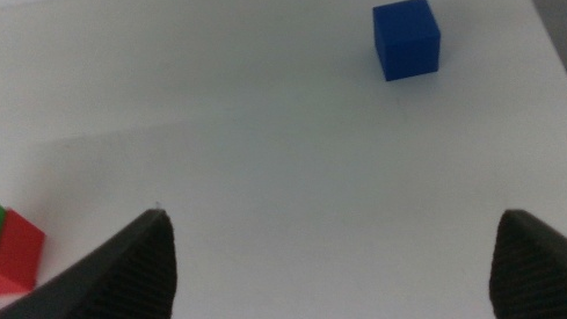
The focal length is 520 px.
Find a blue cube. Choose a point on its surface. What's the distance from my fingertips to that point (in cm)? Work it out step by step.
Where the fingertips would meet: at (334, 248), depth ≈ 11.9 cm
Blue cube: at (406, 38), depth ≈ 46.6 cm
Forward = object depth - fingertip depth = 46.6 - 11.9 = 34.7 cm
Right of the fingertips ≈ 8.3 cm
Down from the fingertips ≈ -9.4 cm
Total distance = √(forward² + right² + down²) = √(34.7² + 8.3² + (-9.4)²) = 36.9 cm
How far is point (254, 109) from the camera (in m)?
0.511
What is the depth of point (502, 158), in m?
0.441
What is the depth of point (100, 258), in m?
0.091
